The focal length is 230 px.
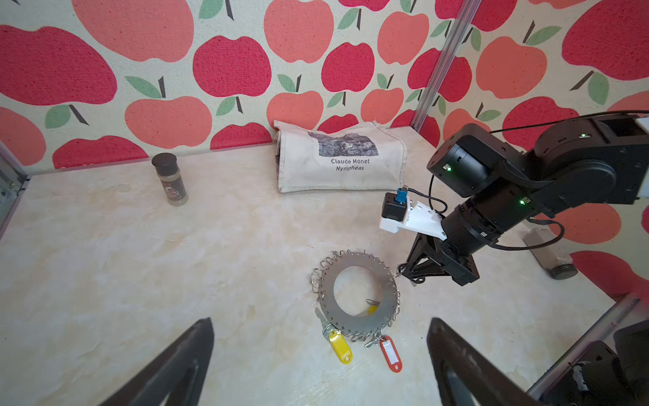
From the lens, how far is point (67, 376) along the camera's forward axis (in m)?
0.297

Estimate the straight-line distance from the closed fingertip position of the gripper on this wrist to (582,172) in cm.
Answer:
27.7

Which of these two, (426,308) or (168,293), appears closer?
(168,293)

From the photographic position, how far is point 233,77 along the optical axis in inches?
22.73

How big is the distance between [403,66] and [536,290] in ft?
2.278

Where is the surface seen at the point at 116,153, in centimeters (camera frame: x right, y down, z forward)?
(-51.4, -10.7, 57.5)

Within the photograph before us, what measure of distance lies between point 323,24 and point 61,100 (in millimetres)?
605

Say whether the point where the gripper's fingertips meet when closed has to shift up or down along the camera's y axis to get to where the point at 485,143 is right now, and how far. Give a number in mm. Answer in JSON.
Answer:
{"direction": "up", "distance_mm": 108}

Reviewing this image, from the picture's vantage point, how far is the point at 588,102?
531 millimetres

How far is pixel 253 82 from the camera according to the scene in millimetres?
606

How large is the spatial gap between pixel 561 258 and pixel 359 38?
2.342 feet

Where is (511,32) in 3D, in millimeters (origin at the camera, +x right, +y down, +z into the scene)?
(539, -434, 636)

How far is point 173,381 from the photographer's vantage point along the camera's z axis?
7.1cm

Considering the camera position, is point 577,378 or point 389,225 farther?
point 577,378

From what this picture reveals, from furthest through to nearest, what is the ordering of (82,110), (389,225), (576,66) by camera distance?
(576,66)
(82,110)
(389,225)

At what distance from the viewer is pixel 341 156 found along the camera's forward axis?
583mm

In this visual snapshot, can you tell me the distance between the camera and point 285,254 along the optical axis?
0.460 meters

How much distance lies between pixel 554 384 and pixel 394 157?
0.501 meters

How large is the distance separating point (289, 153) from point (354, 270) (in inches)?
11.40

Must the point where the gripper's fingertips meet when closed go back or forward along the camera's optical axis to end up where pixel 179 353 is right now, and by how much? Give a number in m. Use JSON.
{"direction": "back", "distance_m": 0.020}

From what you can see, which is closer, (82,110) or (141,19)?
(141,19)

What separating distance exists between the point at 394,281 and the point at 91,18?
736 millimetres

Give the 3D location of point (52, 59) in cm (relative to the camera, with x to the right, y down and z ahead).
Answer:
(-50.3, -24.6, 42.7)

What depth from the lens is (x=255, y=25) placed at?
20.81 inches

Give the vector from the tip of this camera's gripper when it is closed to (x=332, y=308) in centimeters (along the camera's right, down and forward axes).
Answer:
(2.4, 12.9, 30.6)

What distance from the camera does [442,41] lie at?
775mm

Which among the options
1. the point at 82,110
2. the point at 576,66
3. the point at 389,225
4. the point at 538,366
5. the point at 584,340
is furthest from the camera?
the point at 576,66
